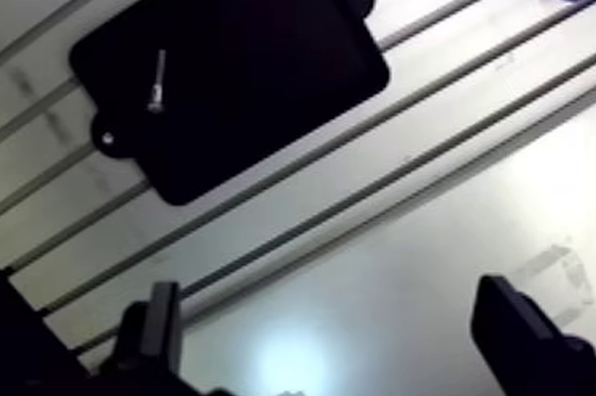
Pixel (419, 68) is 0 cm above the table.
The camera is 46 cm above the table.
